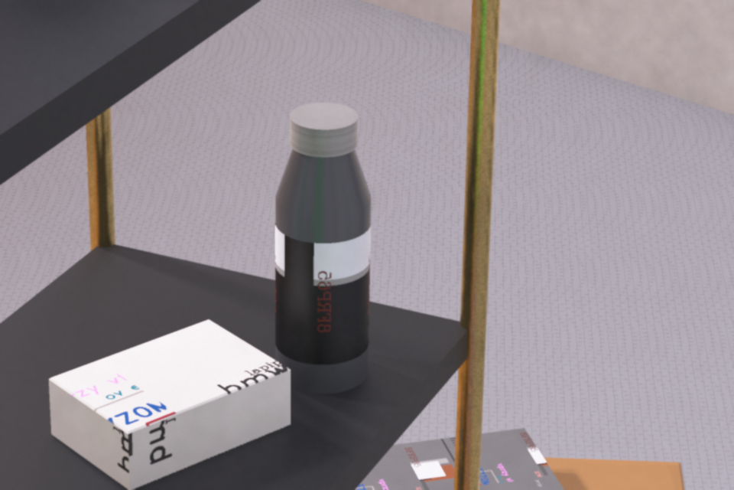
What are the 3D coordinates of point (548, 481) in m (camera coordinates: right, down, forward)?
(0.111, 0.145, 1.468)

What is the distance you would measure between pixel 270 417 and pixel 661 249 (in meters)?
2.421

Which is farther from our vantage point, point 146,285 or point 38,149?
point 146,285

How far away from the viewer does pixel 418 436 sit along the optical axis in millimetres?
2945

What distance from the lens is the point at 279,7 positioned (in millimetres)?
4266

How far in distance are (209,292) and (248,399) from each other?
0.478ft

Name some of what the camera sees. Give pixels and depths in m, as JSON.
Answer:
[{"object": "bottle", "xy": [323, 253], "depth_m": 1.051}]

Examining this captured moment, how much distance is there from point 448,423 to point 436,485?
151.5 centimetres

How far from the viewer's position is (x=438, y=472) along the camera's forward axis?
1.477 m

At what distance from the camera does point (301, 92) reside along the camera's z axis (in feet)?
12.854

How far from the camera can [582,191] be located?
359.0 centimetres

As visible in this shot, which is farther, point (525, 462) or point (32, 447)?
point (525, 462)

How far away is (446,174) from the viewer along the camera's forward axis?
11.940 ft

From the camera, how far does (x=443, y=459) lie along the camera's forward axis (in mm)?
1490

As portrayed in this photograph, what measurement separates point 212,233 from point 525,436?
1.957m

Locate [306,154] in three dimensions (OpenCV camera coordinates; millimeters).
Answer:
(-26, -39, 1039)

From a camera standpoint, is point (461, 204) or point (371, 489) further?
point (461, 204)

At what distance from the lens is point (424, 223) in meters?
3.483
